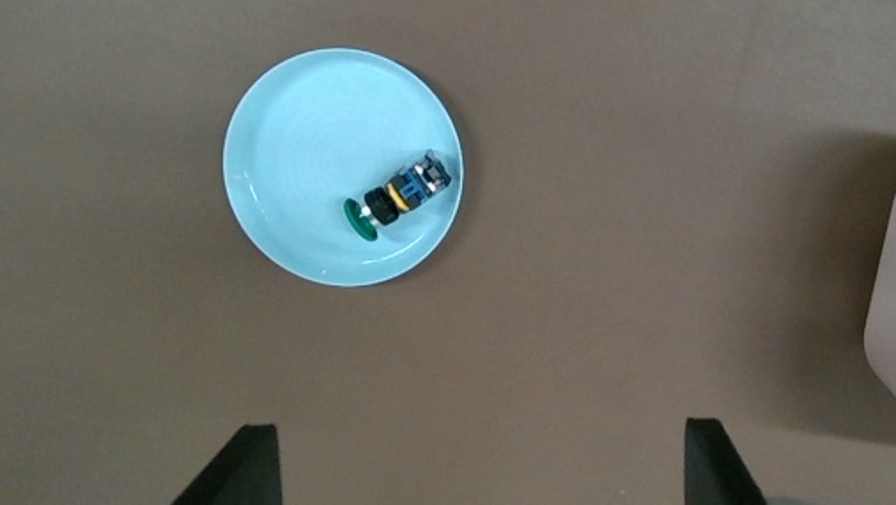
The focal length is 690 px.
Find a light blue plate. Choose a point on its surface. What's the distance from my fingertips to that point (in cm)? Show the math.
Where the fingertips would meet: pixel (486, 432), depth ~ 16.4 cm
Light blue plate: pixel (324, 128), depth ~ 53.4 cm
Forward = object depth - fingertip depth = 53.4 - 16.4 = 37.0 cm
Right of the fingertips ~ -14.9 cm
Down from the fingertips ~ -9.7 cm
Distance = sqrt(forward**2 + right**2 + down**2) = sqrt(37.0**2 + (-14.9)**2 + (-9.7)**2) = 41.0 cm
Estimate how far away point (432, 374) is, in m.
0.569
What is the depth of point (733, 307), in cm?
55.8
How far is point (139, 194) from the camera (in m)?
0.546
